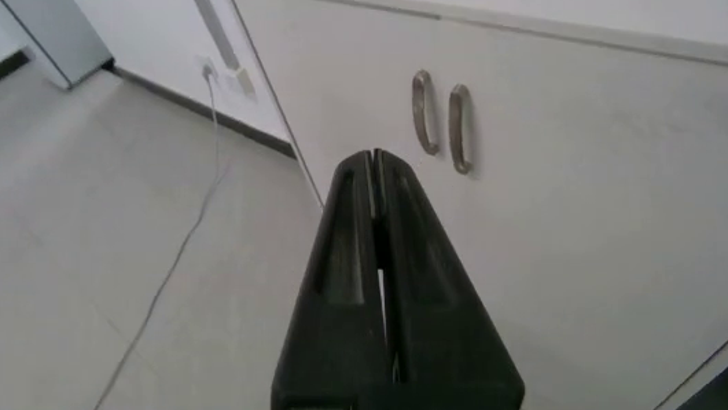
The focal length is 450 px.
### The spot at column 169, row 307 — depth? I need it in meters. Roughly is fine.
1.3 metres.

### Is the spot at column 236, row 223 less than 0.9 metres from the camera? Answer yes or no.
No.

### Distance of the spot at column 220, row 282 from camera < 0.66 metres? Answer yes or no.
No.

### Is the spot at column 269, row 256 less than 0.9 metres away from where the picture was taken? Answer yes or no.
No.

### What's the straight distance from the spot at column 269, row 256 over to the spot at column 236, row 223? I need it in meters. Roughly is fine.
0.2 metres.

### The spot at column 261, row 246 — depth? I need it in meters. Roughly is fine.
1.3 metres.

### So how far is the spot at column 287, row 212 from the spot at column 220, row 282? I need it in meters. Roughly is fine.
0.3 metres.

